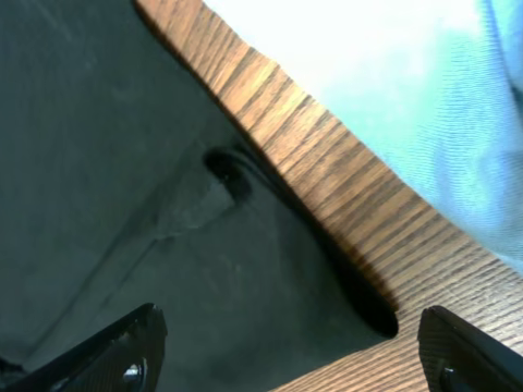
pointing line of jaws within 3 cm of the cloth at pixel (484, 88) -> no
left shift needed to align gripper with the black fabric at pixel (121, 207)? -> yes
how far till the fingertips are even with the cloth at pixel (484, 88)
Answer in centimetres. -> ~1.0 cm
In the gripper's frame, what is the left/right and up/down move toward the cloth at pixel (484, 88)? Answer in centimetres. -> right: 4.3 cm, up: 6.0 cm
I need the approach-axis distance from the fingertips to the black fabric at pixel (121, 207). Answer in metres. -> ~0.104 m
